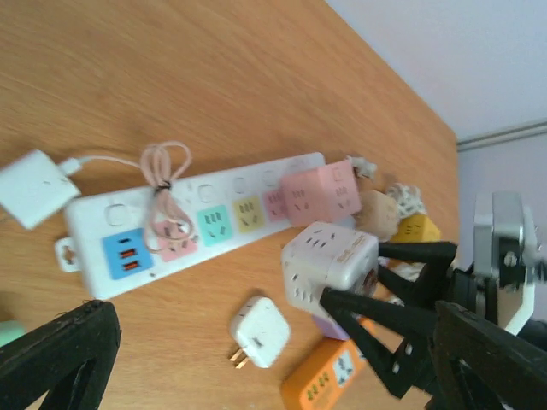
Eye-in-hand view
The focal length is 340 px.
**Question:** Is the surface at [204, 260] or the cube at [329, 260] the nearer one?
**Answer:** the cube at [329, 260]

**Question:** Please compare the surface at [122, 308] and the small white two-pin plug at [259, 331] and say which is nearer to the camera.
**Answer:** the surface at [122, 308]

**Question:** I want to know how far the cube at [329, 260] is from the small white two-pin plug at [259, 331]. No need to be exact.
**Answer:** about 162 mm

